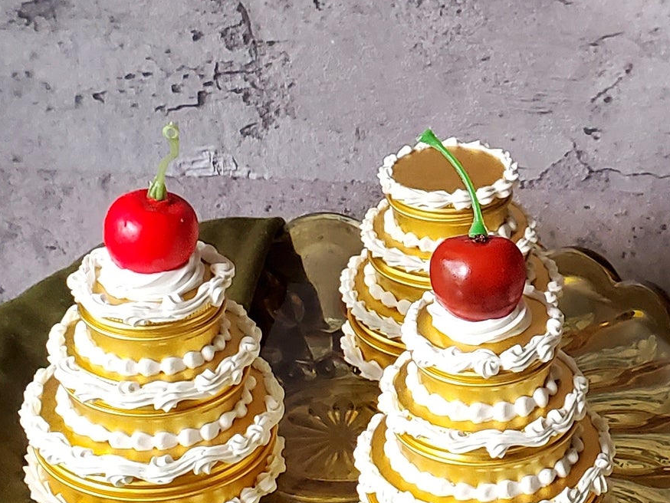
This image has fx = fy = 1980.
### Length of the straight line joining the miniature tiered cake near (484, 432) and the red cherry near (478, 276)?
about 4.9cm

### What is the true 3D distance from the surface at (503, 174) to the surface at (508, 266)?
about 9.9cm

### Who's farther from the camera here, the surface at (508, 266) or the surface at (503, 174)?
the surface at (503, 174)

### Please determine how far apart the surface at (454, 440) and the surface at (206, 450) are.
about 8.3cm

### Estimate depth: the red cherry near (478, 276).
about 60.4cm

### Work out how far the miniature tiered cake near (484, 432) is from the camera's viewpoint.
about 61.3cm

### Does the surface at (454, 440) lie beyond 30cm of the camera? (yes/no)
yes

